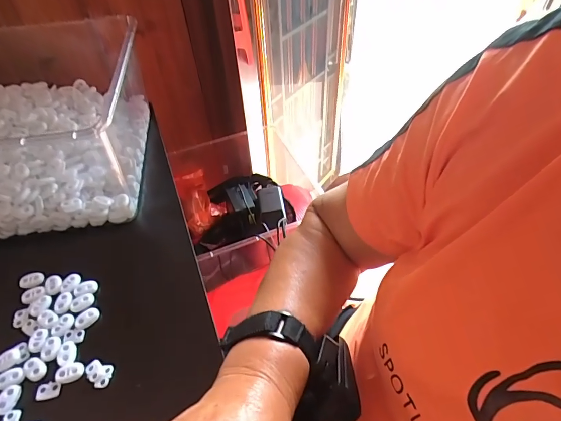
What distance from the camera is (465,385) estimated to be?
19.3 centimetres

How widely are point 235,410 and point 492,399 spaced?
5.34 inches

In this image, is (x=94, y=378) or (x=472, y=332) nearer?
(x=472, y=332)

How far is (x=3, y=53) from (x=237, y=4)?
5.560ft

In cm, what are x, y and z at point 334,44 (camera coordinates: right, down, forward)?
(14.7, -45.1, 96.9)

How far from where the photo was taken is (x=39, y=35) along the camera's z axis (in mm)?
539

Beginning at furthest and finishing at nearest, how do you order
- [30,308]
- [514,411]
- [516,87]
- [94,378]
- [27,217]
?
[27,217], [30,308], [94,378], [516,87], [514,411]

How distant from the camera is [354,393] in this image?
25.3 cm

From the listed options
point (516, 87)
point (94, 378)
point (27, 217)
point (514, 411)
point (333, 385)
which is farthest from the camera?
point (27, 217)

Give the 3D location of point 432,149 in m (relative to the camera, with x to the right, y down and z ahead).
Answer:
(0.097, -0.039, 0.227)

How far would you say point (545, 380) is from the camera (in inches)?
6.42

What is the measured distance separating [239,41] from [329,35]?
4.667ft

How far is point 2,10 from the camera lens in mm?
527

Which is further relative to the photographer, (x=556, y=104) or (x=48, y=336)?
(x=48, y=336)

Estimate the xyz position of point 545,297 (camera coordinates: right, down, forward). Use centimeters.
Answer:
(12.8, 4.2, 17.0)

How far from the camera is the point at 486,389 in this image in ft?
0.59

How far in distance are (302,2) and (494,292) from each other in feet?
2.70

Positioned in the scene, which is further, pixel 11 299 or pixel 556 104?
pixel 11 299

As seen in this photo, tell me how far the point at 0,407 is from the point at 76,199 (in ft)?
0.70

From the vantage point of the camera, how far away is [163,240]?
0.43 m

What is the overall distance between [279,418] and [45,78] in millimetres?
668

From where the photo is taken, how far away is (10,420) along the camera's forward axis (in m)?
0.30

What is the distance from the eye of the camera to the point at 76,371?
1.054 feet
